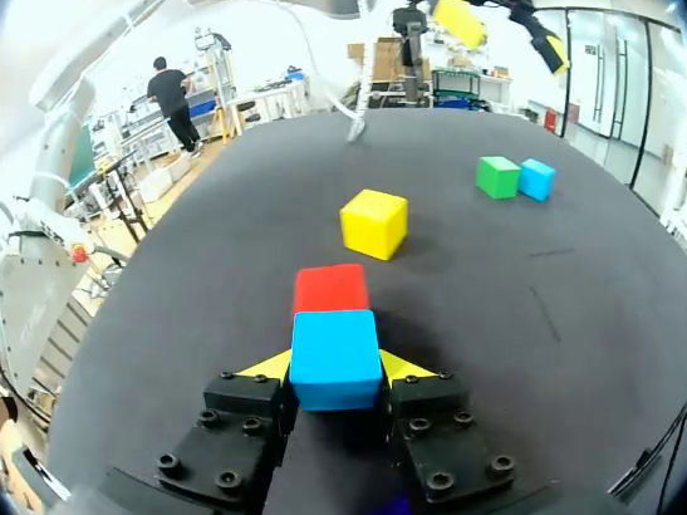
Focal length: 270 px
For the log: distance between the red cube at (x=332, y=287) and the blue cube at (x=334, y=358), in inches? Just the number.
1.3
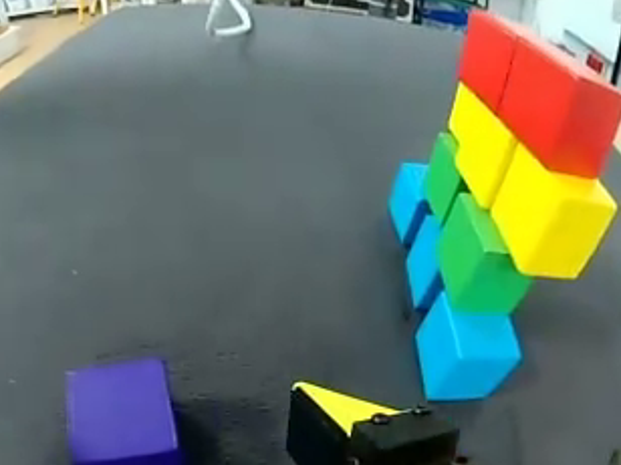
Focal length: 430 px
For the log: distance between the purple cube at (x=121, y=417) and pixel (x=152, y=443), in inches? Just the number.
0.4
